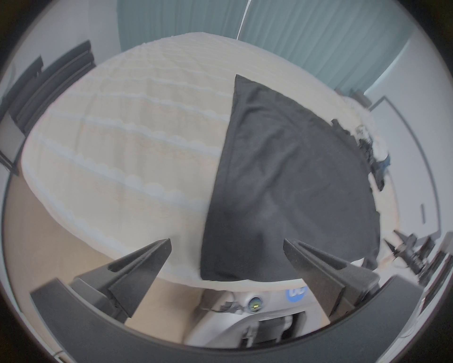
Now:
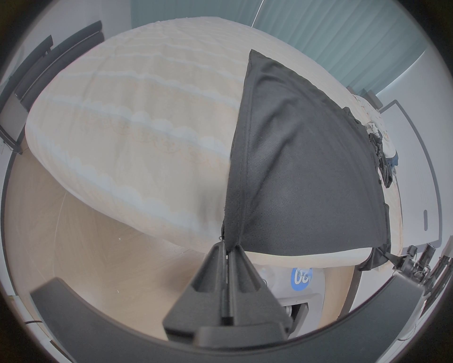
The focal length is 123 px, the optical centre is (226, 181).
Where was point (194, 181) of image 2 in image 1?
[188, 242]
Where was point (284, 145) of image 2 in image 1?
[268, 192]
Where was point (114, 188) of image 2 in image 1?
[122, 248]
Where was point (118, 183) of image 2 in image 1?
[125, 245]
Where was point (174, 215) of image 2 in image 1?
[175, 268]
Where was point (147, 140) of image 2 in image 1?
[143, 206]
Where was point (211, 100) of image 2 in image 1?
[196, 154]
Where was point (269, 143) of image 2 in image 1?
[253, 195]
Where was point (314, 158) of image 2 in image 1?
[298, 197]
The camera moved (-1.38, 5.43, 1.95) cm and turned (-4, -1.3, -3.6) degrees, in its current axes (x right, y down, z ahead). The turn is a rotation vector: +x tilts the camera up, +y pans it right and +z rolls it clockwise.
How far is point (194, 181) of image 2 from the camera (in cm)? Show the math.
Match in image 1: (188, 242)
Lens distortion: too large to triangulate
Depth: about 10.8 cm
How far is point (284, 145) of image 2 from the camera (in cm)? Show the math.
Match in image 1: (268, 192)
Lens distortion: too large to triangulate
Depth: about 14.8 cm
